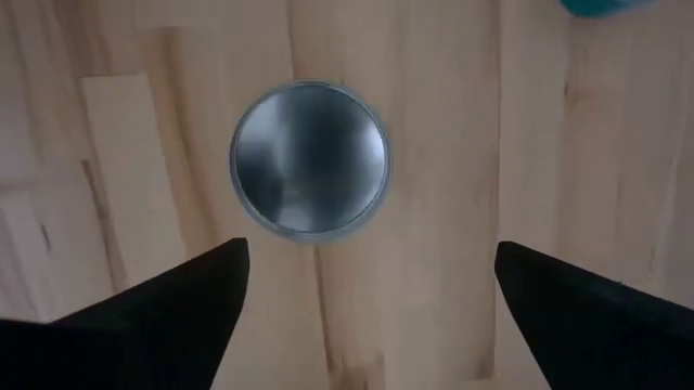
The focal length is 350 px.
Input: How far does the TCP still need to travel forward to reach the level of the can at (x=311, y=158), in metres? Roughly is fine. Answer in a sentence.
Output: The approach-axis offset between the TCP and the can at (x=311, y=158) is 0.04 m.
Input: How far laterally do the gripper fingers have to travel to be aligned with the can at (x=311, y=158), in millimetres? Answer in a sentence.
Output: Lining my fingers up with the can at (x=311, y=158) takes a sideways move of 26 mm left.
